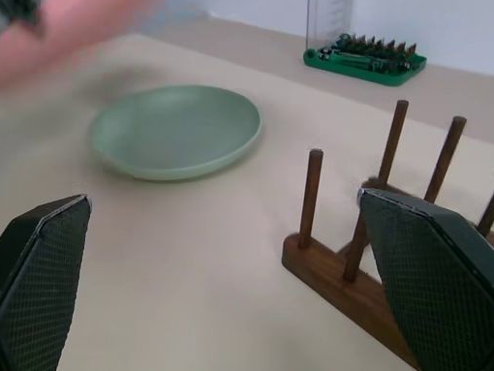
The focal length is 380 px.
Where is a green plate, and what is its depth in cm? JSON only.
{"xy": [177, 129], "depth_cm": 44.8}
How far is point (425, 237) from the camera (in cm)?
7.4
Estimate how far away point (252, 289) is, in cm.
26.3
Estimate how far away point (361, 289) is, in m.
0.24
